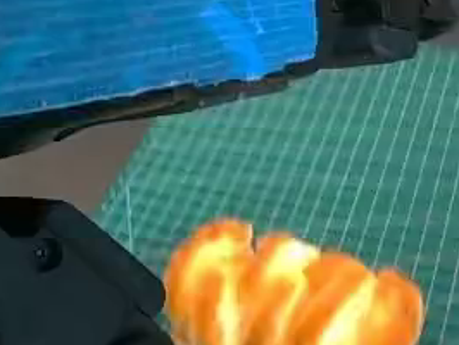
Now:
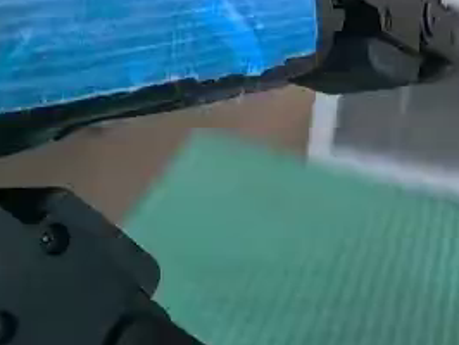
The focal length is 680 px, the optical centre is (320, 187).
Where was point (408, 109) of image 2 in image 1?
out of view
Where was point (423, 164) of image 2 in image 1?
out of view
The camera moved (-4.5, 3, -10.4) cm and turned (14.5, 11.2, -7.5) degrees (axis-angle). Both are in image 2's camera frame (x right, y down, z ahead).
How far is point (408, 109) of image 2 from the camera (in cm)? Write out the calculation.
Same point in image 1: out of view, so can't triangulate
Estimated depth: about 169.9 cm
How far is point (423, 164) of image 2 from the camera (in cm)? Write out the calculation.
Same point in image 1: out of view, so can't triangulate
Estimated depth: about 170.7 cm
